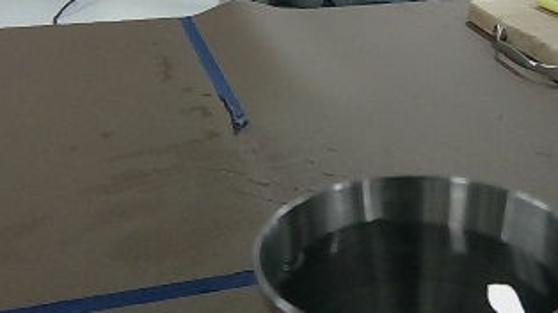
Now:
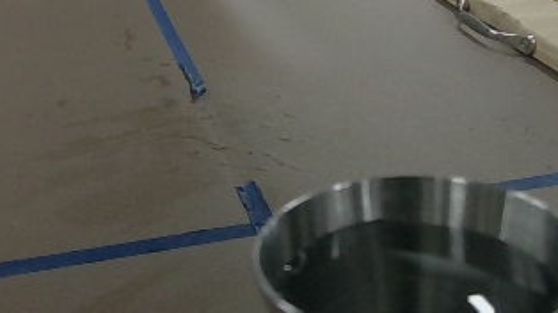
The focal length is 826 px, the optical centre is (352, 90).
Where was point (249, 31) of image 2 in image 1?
[287, 60]
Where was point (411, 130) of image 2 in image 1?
[455, 166]
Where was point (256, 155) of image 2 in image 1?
[302, 191]
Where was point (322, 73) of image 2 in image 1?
[362, 105]
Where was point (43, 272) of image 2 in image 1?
out of view
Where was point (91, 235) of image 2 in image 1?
[142, 274]
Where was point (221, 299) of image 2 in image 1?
out of view
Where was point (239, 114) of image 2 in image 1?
[281, 148]
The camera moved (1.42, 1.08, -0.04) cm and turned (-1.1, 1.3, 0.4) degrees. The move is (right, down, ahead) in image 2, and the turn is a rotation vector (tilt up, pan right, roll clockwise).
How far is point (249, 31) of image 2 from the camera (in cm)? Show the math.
In image 1: (287, 60)
Lens distortion: small
Corrected for the turn = (287, 60) rotated by (1.1, -1.3, -0.4) degrees = (268, 45)
Parallax in x = 268 - 249 = 19 px
Pixels from centre = 268 - 352 = -84 px
Depth = (focal length * move right - pixels from centre * move ahead) / parallax = (826 * 1.42 - (-84) * (-0.04)) / 19 = (1172.92 - 3.36) / 19 = 1169.56 / 19 = 61.6 cm
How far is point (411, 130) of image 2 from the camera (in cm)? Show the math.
In image 1: (455, 166)
Lens distortion: small
Corrected for the turn = (455, 166) rotated by (1.1, -1.3, -0.4) degrees = (436, 149)
Parallax in x = 436 - 411 = 25 px
Pixels from centre = 436 - 352 = 84 px
Depth = (focal length * move right - pixels from centre * move ahead) / parallax = (826 * 1.42 - 84 * (-0.04)) / 25 = (1172.92 - (-3.36)) / 25 = 1176.28 / 25 = 47.1 cm
